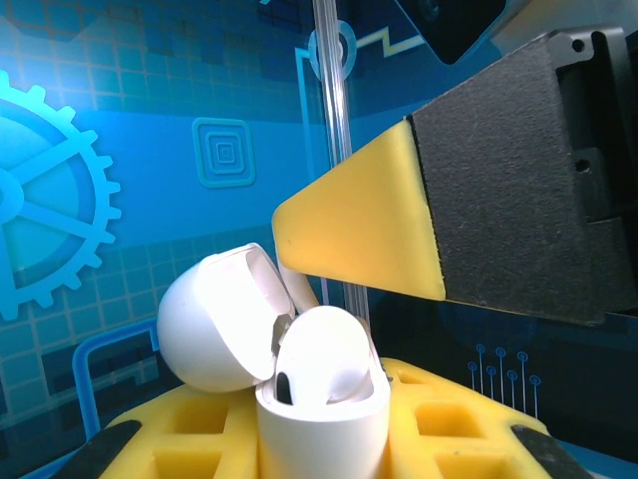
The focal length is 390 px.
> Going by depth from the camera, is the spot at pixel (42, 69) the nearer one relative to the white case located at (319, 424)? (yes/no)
No
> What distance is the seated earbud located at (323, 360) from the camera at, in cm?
6.2 cm
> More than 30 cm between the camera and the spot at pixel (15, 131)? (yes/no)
Yes
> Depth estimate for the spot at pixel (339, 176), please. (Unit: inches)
3.1 in
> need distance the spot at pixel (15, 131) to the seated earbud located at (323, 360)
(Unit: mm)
553 mm
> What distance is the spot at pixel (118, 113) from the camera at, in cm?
53.8 cm
